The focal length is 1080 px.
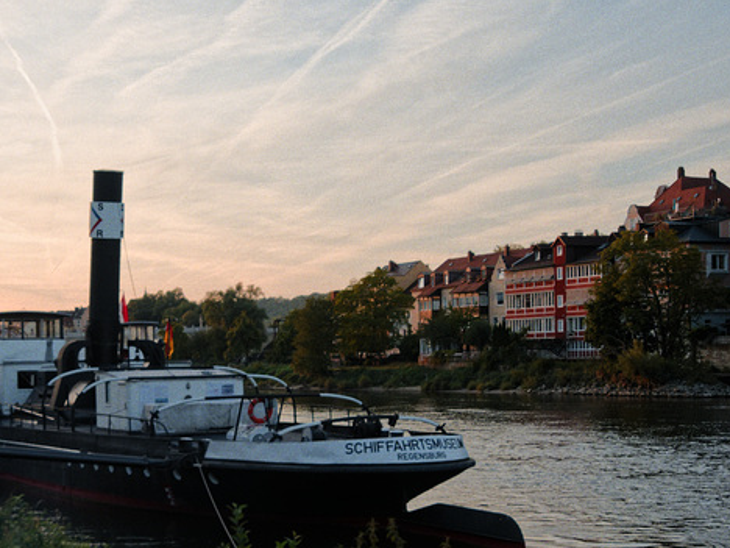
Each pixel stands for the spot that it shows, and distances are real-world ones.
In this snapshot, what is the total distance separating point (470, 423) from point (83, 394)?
2610 centimetres

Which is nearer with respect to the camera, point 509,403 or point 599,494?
point 599,494

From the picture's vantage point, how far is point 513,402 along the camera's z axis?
68.3 meters

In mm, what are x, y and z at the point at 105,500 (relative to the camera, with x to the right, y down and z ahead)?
(-5760, 5018, 23746)

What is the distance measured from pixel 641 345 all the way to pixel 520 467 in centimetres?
4602

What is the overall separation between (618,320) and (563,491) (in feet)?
178

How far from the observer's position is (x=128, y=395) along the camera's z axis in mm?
24678

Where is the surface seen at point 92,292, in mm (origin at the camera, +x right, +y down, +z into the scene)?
(-7914, 549, 31072)

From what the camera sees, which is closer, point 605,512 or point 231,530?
point 231,530

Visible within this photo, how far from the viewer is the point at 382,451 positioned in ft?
64.4

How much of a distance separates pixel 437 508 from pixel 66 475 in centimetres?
937

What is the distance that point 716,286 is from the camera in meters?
79.3

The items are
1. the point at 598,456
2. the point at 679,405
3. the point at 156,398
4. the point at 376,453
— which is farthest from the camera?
the point at 679,405

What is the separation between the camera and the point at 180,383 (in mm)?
24954

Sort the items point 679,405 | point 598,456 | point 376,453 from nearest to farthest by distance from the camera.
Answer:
point 376,453 → point 598,456 → point 679,405

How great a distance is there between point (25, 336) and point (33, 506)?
30.0ft

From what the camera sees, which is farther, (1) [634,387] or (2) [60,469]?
(1) [634,387]

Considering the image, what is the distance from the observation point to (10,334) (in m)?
33.7

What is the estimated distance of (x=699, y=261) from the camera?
80.0m

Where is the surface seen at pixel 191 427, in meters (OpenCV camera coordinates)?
(-3.82, 3.35, 23.54)

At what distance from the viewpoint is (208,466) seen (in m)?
20.8

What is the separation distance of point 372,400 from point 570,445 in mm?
40006

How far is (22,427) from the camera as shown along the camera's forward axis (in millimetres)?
27731
